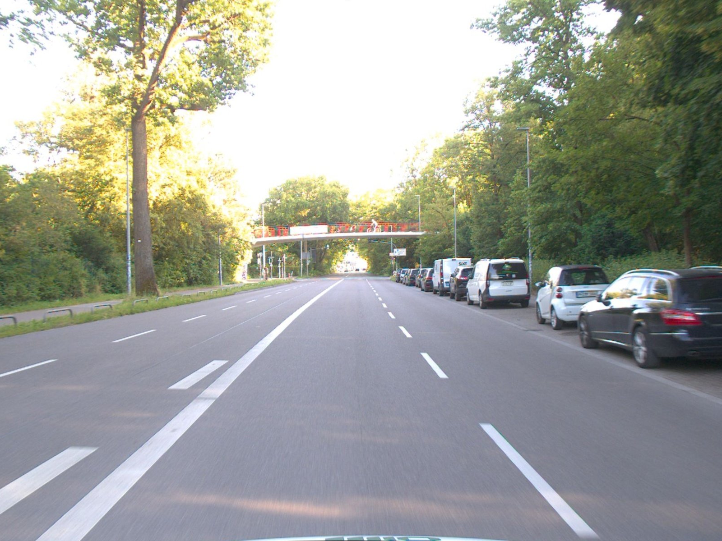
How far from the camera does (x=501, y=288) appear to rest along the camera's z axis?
89.7 feet

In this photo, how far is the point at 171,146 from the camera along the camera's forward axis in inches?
1920

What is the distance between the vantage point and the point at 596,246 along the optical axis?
30204mm

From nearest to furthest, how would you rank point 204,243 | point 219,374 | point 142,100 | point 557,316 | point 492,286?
1. point 219,374
2. point 557,316
3. point 492,286
4. point 142,100
5. point 204,243

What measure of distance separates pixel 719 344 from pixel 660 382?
4.58 ft

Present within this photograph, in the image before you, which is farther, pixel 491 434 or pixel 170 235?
pixel 170 235

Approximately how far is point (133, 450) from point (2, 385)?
4258 mm

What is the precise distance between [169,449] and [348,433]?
1.63m

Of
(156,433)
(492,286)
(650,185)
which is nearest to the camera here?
(156,433)

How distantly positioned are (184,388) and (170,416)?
1726 mm

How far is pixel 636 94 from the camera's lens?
16.8m

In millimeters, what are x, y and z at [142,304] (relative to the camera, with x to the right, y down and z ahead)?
(-8321, 1219, 27635)

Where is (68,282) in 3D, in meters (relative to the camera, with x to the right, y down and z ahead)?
(-13.28, 0.53, 32.77)

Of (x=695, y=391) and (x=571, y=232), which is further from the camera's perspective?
(x=571, y=232)

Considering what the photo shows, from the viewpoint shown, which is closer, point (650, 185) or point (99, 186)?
point (650, 185)

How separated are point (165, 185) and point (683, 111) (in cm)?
3694

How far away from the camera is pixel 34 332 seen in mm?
17738

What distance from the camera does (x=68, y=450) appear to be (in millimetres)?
5902

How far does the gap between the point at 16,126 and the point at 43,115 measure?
2804mm

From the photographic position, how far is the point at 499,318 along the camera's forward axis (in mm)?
22215

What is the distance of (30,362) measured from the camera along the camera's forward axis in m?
11.5

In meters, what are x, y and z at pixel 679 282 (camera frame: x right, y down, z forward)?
(4.84, 0.18, 11.18)

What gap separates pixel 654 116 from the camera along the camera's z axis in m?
17.9
